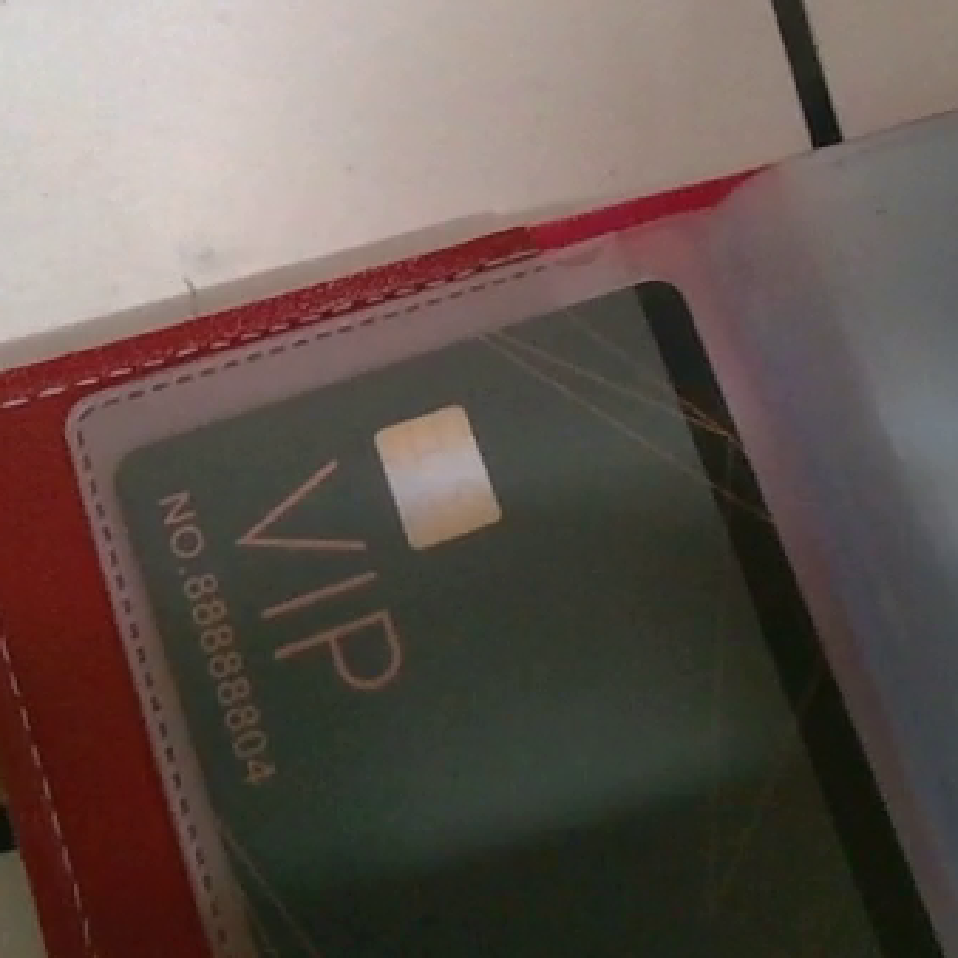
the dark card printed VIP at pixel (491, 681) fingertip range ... 0.6 cm
